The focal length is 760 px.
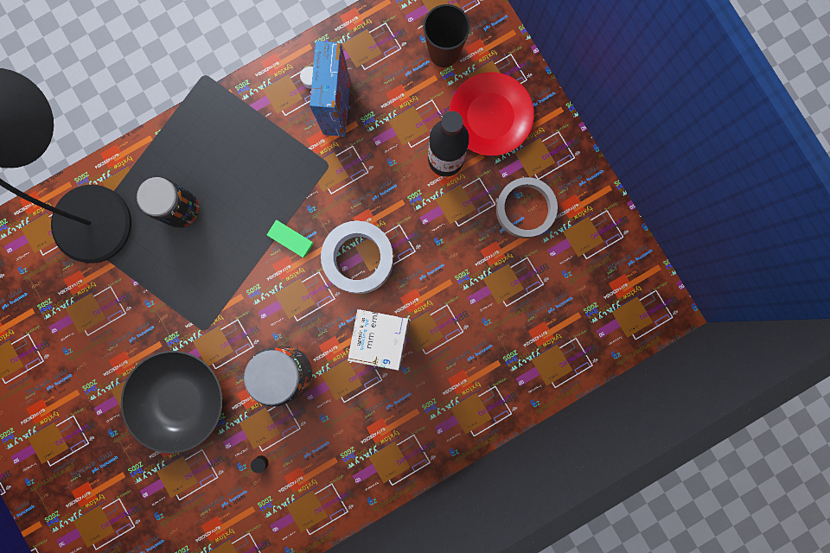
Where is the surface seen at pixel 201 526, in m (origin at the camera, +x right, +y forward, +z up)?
(-0.348, 1.238, -0.407)

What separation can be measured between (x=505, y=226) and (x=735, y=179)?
413mm

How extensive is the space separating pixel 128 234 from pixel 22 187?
0.933 metres

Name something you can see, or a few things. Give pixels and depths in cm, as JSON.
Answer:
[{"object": "plate", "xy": [494, 112], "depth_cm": 128.2}, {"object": "jar", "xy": [277, 375], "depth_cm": 112.7}]

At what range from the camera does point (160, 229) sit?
1.272 m

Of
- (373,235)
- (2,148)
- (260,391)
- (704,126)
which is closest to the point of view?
(704,126)

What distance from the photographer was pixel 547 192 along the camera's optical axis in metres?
1.251

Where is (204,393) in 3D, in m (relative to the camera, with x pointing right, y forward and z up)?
(-0.346, 1.249, -0.192)

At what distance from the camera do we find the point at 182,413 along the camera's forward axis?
1.247 metres

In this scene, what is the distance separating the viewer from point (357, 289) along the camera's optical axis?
121.7 centimetres

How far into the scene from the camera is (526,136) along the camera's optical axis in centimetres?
126.5

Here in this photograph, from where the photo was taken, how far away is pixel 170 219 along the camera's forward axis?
1.184 metres

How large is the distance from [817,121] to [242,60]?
1525mm

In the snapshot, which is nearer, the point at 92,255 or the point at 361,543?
the point at 361,543

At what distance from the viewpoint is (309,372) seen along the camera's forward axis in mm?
1224

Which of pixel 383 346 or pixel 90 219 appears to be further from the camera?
pixel 90 219

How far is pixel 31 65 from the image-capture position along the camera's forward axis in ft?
6.621

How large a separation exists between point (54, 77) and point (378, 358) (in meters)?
1.478
